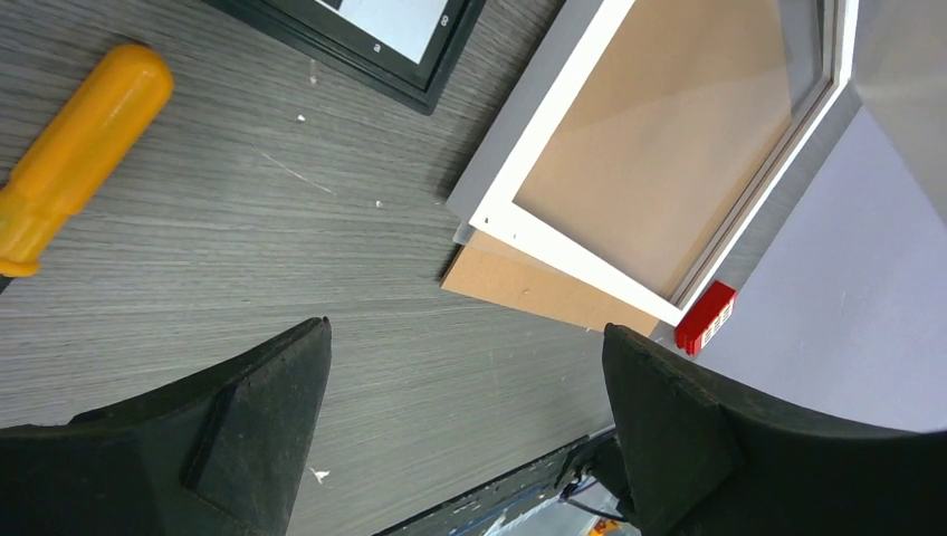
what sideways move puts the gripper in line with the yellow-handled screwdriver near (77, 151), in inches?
4.1 in to the left
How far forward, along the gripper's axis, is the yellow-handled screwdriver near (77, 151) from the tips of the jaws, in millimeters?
approx. 26 mm
